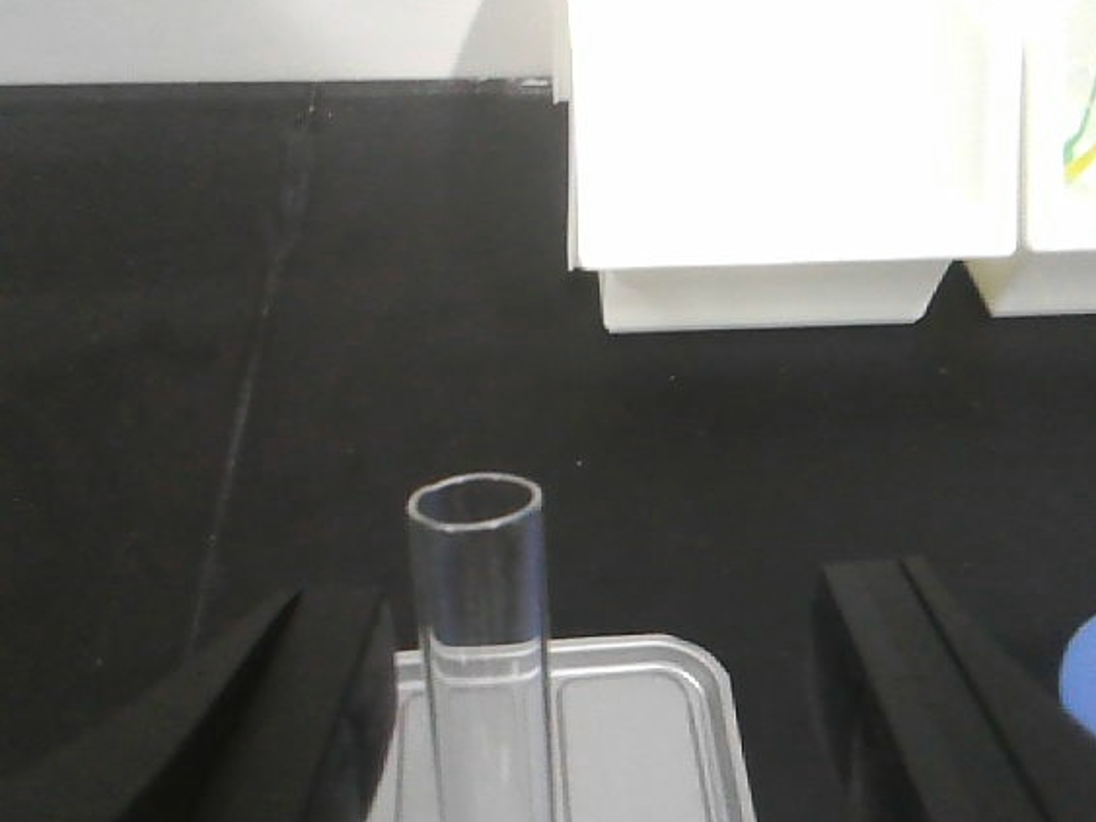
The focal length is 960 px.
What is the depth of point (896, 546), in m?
0.33
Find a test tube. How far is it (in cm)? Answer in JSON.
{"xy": [475, 524], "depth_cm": 13.1}
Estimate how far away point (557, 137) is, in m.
0.51
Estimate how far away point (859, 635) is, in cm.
9.2
